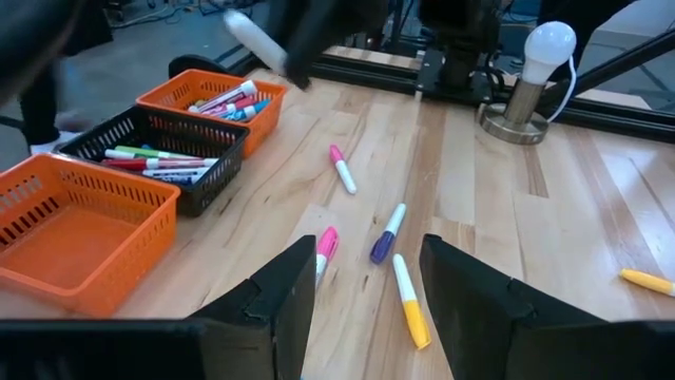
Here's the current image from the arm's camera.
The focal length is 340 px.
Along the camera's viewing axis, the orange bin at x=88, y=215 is 13.0 in out.
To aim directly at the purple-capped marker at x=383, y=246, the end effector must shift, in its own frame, down.
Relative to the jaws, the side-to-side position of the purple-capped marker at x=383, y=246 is 1.2 in to the right.
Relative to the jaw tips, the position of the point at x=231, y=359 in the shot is lower.
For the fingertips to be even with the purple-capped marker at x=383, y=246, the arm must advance 7.2 in.
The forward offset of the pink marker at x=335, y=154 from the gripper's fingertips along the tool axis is 12.6 in.
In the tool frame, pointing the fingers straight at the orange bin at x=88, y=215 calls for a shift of 10.1 in to the left and 3.1 in down.
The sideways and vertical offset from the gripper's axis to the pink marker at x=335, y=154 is 0.6 in to the left and 1.8 in down.
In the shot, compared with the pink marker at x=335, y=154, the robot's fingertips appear lower.
